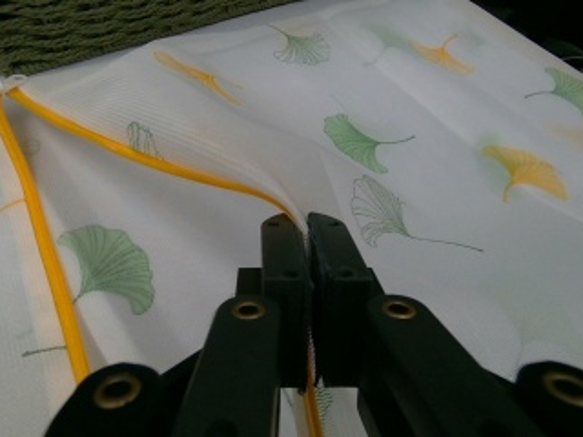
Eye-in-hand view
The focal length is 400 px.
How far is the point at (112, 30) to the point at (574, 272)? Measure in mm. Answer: The distance is about 317 millimeters.
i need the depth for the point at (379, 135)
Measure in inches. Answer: About 10.5 inches from the camera.
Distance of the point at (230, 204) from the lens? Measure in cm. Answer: 20.9 centimeters from the camera.
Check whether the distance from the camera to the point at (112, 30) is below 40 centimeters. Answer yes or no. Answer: yes
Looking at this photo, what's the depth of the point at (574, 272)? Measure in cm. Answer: The camera is 23.4 centimeters from the point at (574, 272).
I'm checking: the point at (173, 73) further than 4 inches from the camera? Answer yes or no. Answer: yes
